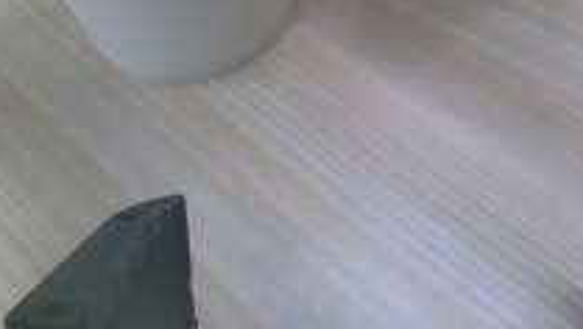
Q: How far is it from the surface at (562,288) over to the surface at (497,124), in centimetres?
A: 4.2 centimetres.
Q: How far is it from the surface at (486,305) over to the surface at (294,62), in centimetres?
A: 7.8 centimetres.
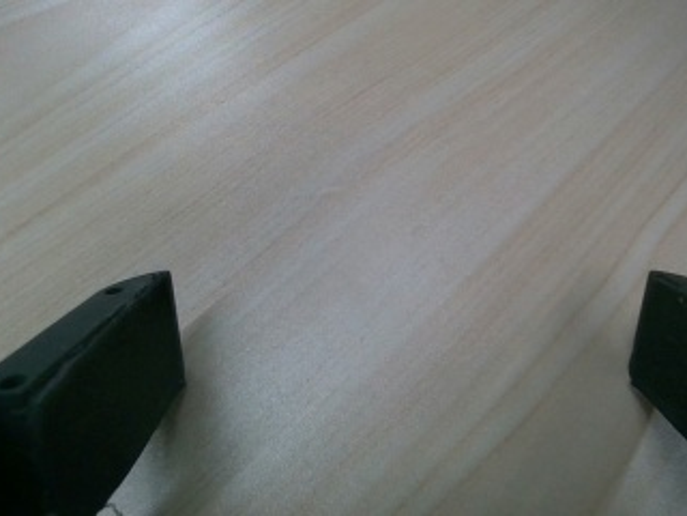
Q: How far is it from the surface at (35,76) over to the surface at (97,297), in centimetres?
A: 13.0 centimetres.
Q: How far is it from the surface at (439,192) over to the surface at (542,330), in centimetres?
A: 4.6 centimetres.
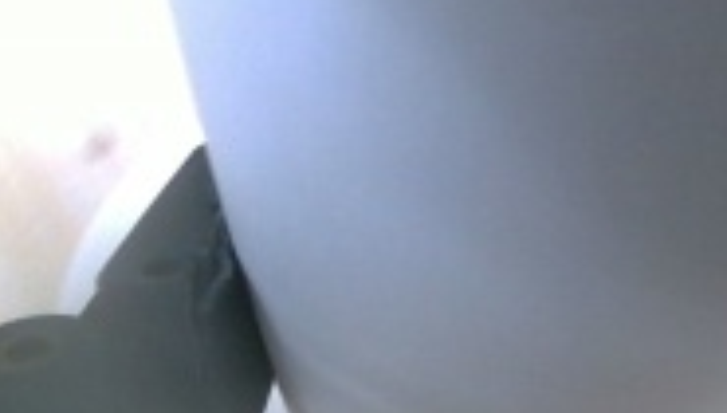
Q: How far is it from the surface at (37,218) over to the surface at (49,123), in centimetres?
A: 2.8 centimetres.
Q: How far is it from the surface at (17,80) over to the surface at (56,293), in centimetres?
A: 6.5 centimetres.
